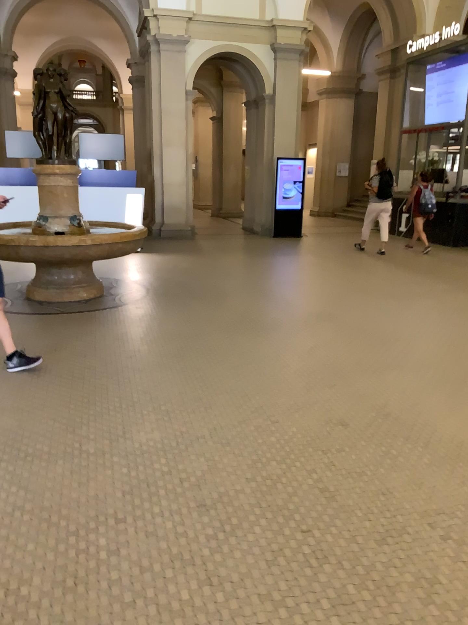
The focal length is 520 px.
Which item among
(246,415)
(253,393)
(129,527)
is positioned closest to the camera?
(129,527)

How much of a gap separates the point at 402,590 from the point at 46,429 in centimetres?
204

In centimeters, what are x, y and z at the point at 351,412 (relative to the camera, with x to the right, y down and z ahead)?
(72, 64, 326)

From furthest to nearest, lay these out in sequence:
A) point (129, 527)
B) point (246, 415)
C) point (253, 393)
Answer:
point (253, 393) → point (246, 415) → point (129, 527)

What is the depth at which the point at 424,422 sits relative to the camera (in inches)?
124

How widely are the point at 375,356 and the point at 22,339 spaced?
303 cm

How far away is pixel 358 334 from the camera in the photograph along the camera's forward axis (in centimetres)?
482

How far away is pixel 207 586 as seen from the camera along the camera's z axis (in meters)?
1.88

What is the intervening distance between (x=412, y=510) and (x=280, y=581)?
75 centimetres

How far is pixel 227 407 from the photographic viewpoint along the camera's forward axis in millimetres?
3316

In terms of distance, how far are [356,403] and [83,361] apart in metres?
2.10

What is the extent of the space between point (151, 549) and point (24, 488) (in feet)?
2.50

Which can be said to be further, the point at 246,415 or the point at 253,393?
the point at 253,393

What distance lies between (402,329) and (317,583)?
3.44m

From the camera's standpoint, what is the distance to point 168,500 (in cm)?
237

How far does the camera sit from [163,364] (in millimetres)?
4051

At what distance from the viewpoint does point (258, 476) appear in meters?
2.57

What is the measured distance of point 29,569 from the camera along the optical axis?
1.97 m

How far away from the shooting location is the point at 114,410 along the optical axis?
326 centimetres

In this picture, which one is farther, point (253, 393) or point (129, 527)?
point (253, 393)

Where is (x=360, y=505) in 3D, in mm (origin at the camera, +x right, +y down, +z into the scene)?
(566, 875, 2352)

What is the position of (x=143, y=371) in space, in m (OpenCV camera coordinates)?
(-0.68, 0.45, 3.90)
